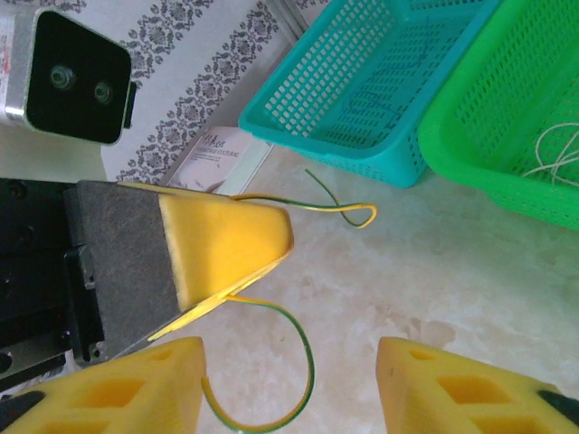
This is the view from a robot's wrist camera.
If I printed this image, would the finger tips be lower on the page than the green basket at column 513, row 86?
Yes.
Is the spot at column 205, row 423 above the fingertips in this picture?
No.
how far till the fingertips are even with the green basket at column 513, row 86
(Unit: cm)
Approximately 27.9 cm.
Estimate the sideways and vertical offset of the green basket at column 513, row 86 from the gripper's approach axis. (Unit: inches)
8.2 in to the right; 1.7 in up.
